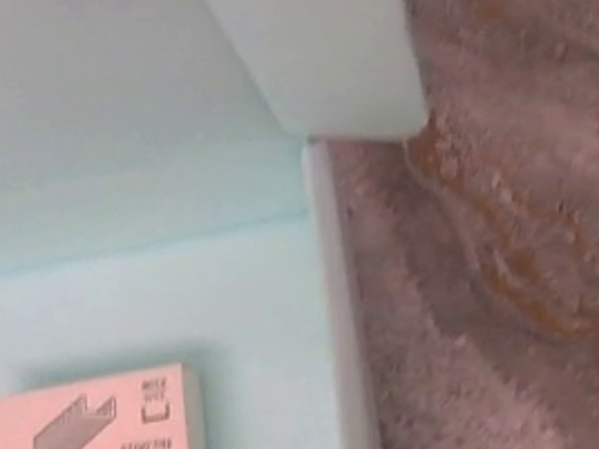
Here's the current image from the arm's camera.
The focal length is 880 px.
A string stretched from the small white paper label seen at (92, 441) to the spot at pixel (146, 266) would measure 5.2 centimetres.
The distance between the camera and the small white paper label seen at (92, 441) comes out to 21.7 centimetres.
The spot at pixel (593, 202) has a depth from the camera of 22.5 centimetres.
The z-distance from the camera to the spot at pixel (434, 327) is 22.4 centimetres.
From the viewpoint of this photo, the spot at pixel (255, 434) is 22.4 centimetres away.
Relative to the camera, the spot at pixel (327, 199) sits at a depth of 19.9 centimetres.
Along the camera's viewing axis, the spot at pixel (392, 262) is 23.3 centimetres out.
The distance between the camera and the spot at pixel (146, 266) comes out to 24.7 centimetres.
